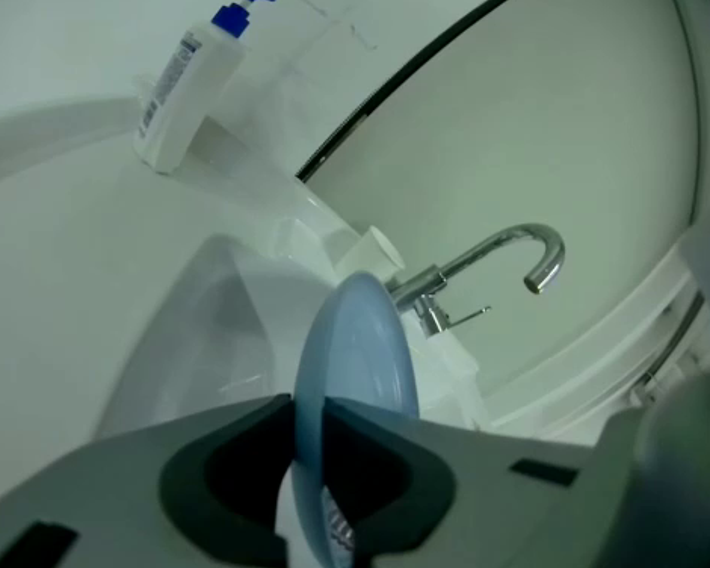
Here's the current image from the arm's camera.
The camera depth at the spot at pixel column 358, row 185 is 45.6 centimetres.
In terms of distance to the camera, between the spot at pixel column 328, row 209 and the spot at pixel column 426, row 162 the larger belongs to the spot at pixel column 426, row 162.
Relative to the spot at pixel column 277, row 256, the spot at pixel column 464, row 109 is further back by 15.2 centimetres.
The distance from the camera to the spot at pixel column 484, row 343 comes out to 90.1 centimetres.
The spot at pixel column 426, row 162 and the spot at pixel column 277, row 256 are 38.8 centimetres apart.
